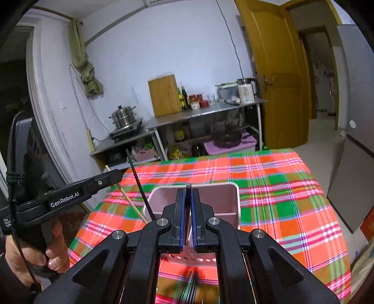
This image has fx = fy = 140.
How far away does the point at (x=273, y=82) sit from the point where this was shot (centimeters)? 116.7 centimeters
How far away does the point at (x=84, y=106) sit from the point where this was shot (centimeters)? 124.4 centimeters
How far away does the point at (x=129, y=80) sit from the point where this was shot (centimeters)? 142.4 centimeters
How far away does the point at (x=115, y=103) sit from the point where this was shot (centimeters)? 153.0 centimeters
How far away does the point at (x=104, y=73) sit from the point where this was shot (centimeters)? 133.6 centimeters
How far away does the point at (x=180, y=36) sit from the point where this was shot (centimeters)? 121.8 centimeters
